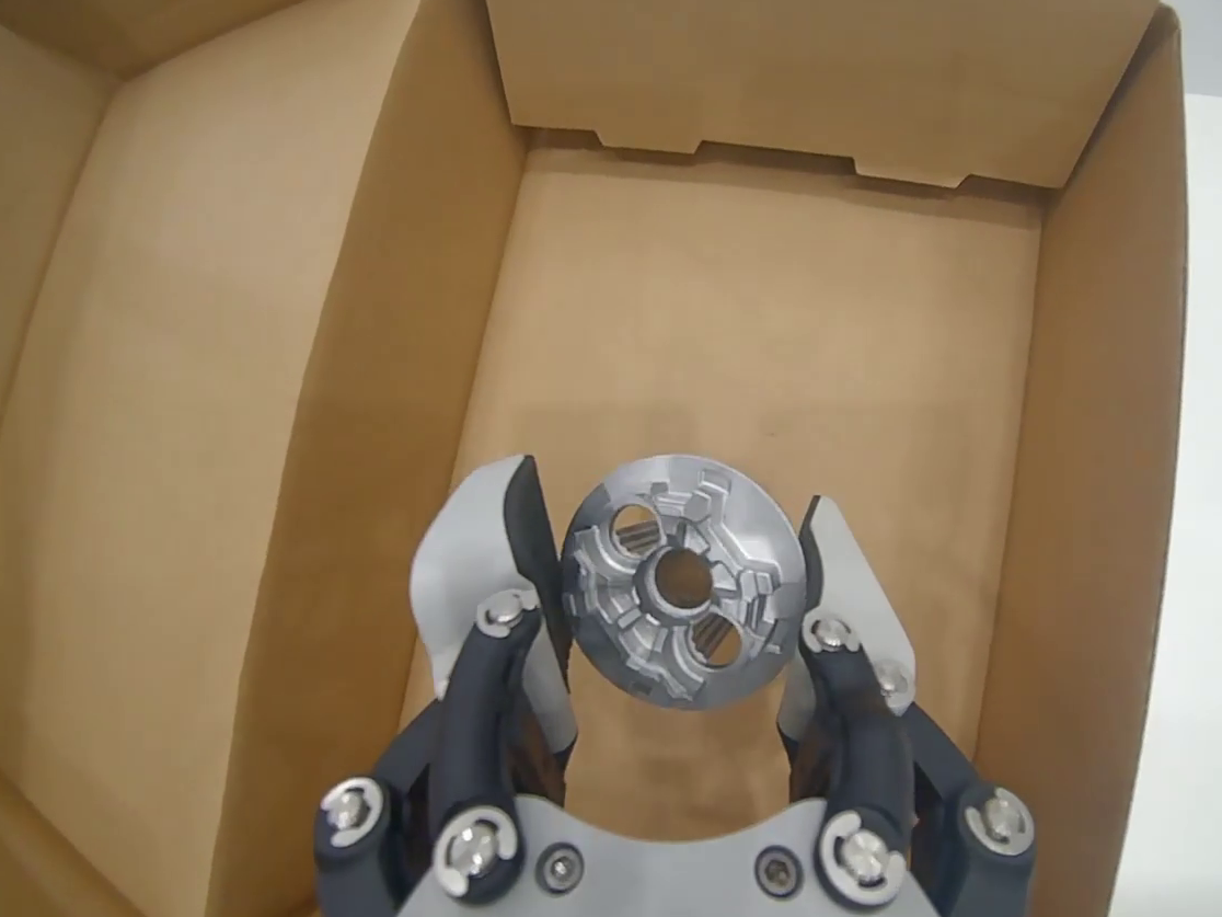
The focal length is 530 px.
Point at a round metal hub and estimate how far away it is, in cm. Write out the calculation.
Position in the image: (675, 610)
Edges: (684, 456), (684, 709)
Apparent size = 709 - 456 = 253 px
Real size ≈ 5.6 cm
Depth = focal length * real size / apparent size = 530 * 5.6 / 253 = 11.7 cm
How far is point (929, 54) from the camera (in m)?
0.148
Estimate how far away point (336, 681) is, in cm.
16.8
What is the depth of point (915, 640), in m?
0.179
